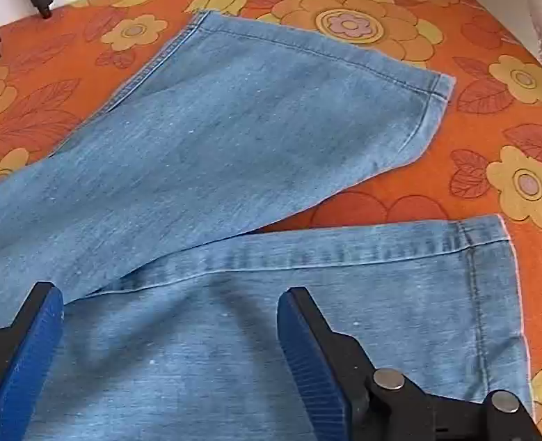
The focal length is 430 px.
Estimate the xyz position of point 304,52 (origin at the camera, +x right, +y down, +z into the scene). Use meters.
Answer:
(0.031, -0.130, 0.323)

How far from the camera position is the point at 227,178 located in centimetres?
25.5

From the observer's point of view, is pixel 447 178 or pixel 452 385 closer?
pixel 452 385

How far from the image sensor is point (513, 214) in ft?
0.788

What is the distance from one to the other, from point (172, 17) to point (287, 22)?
0.116m

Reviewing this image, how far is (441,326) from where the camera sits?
0.633 ft

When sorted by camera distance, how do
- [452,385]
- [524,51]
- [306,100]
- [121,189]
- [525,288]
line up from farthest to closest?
[524,51], [306,100], [121,189], [525,288], [452,385]

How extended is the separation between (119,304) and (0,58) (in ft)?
1.155

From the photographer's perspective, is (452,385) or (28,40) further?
(28,40)

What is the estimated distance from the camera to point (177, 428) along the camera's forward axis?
0.178 meters

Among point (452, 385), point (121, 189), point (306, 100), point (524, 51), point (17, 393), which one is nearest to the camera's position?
point (17, 393)

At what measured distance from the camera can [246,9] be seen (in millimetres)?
382

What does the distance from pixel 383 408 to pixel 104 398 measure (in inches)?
5.81

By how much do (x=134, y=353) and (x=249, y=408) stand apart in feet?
0.198

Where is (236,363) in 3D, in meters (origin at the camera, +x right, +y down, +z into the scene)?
(-0.014, 0.067, 0.195)

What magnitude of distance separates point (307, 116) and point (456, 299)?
150mm

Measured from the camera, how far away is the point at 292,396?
18.4cm

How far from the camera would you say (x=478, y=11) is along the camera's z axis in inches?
14.65

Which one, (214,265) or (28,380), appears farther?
(214,265)

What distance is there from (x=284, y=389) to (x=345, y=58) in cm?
24.4

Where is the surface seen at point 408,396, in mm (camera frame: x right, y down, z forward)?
(29, 34, 78)

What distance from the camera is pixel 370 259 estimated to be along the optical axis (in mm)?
223

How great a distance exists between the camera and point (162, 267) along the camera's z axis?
0.694 ft
